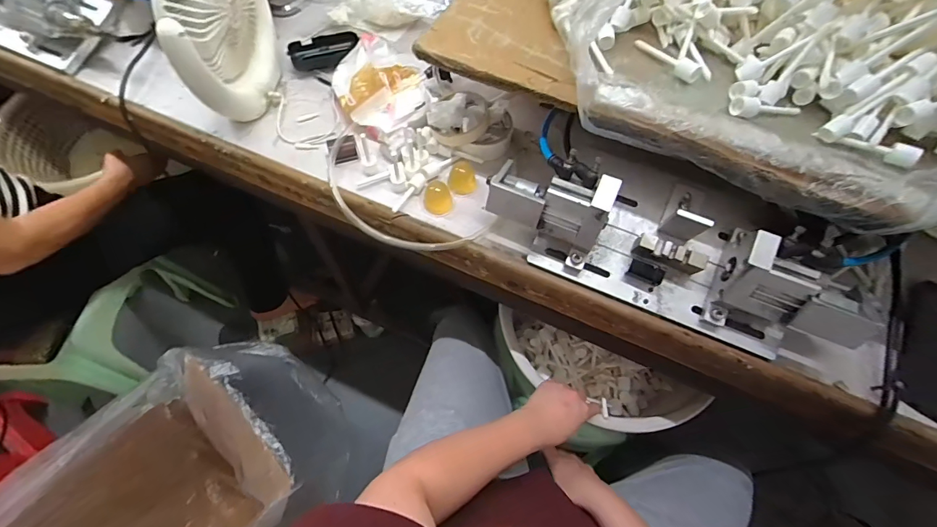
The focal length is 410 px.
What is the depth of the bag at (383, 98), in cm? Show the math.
Endpoints: (338, 64), (419, 118)
Physical span ≈ 13.7 cm
Span in the image = √((419 - 338)² + (118 - 64)²) = 97 px
Distance = focal length × physical span / span in the image = 410 × 13.7 / 97 = 57.9 cm
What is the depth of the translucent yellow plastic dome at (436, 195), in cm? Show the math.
Endpoints: (437, 179), (437, 215)
Physical span ≈ 4.6 cm
Span in the image = 215 - 179 = 36 px
Distance = focal length × physical span / span in the image = 410 × 4.6 / 36 = 52.4 cm
